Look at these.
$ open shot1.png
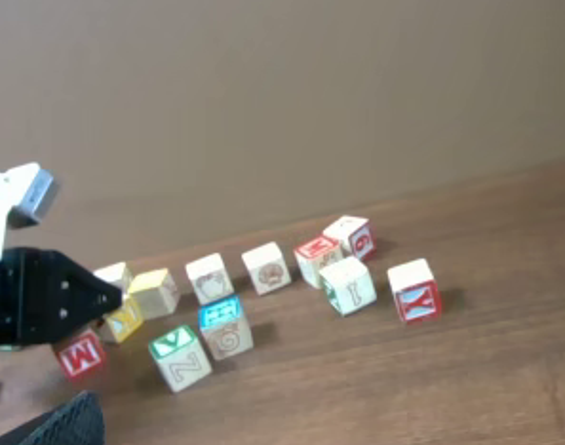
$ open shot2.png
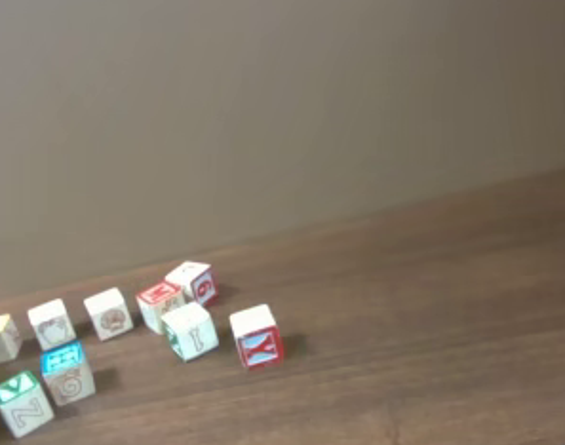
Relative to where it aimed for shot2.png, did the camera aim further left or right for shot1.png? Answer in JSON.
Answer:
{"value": "left"}
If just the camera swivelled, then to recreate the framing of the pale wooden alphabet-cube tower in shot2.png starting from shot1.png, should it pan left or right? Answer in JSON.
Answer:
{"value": "right"}
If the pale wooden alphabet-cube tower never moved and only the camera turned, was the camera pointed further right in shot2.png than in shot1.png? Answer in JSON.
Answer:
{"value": "yes"}
